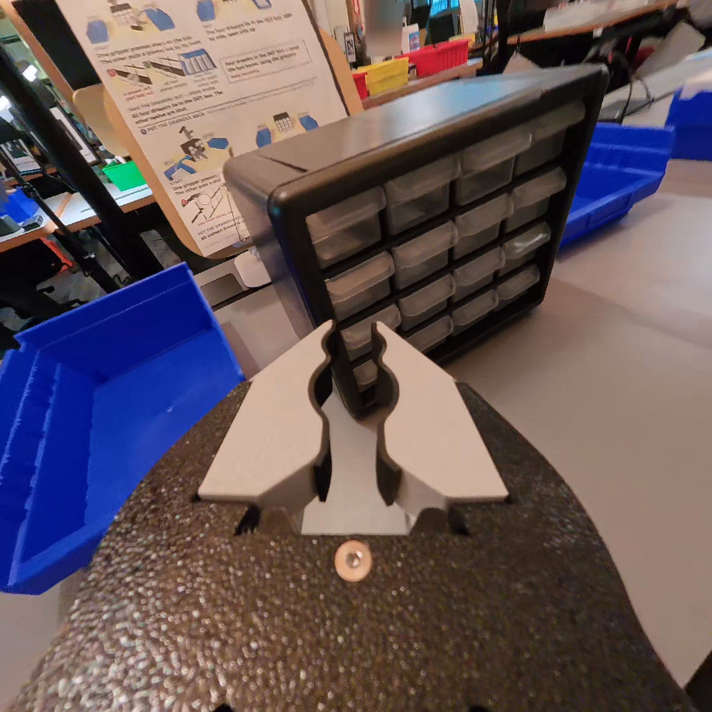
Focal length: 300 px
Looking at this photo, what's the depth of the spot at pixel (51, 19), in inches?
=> Roughly 38.0 inches from the viewpoint.
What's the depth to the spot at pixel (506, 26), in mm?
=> About 2682 millimeters.
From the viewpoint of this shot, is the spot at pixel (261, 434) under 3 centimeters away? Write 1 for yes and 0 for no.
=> 0
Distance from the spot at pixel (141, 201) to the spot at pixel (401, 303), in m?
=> approx 1.561 meters
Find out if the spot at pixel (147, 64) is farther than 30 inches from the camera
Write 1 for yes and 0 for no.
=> 0
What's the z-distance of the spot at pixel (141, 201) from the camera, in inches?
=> Approximately 51.2 inches.
